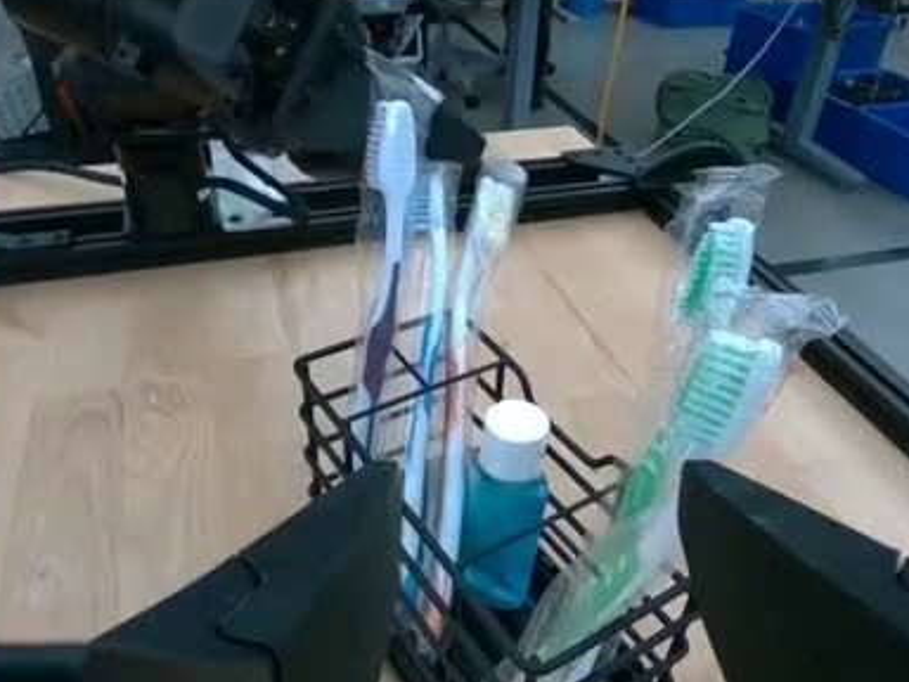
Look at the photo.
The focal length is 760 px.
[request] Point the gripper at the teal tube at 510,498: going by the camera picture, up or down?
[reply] down
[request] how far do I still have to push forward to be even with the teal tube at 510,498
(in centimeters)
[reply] 13.8
